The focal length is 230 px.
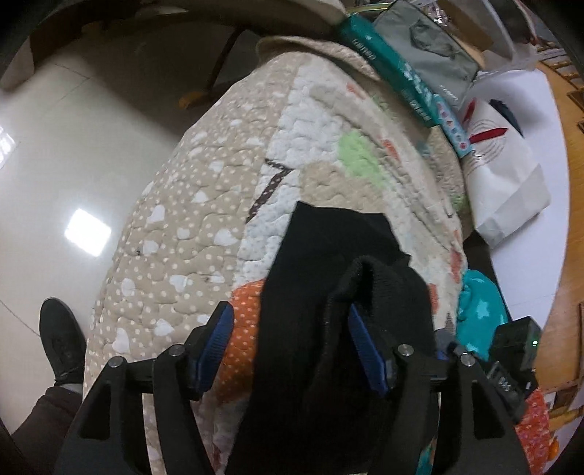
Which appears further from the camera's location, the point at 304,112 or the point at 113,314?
the point at 304,112

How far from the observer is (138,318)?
11.0 centimetres

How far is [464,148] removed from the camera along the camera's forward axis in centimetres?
49.6

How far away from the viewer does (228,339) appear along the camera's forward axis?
10.5cm

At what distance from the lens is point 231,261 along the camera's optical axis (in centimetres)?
13.8

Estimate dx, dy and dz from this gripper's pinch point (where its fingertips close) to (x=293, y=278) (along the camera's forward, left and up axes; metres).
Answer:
(0.015, -0.002, 0.014)

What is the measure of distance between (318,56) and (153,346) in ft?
1.518

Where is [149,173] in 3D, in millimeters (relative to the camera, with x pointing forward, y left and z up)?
(415, 320, 165)

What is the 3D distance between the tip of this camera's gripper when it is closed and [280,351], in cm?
3.0

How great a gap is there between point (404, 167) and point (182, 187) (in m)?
0.360

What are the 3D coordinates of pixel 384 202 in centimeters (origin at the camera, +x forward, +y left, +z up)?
(26.2, -11.8, 5.5)

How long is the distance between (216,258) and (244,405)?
0.095m

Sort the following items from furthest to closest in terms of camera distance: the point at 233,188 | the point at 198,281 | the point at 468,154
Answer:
the point at 468,154 > the point at 233,188 > the point at 198,281

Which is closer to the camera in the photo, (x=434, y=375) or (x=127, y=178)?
(x=434, y=375)

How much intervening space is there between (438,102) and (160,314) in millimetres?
757

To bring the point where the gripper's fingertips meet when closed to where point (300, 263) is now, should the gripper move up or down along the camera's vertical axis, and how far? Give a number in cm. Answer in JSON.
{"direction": "up", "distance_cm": 2.3}

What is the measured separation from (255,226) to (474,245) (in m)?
0.763

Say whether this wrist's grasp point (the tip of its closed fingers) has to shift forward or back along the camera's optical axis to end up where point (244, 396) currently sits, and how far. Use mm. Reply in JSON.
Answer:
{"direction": "back", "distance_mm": 19}

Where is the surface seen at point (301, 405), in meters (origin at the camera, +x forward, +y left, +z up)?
(0.106, -0.006, -0.092)

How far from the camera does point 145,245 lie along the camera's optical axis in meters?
0.130

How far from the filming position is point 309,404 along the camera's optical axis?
10.5 cm

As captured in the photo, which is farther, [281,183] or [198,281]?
[281,183]

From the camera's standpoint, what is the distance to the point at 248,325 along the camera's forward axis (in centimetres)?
12.8

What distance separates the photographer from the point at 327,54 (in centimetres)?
30.4

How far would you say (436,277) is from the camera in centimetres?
35.1

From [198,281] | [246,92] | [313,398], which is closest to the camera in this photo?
[313,398]

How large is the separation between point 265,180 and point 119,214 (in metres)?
0.384
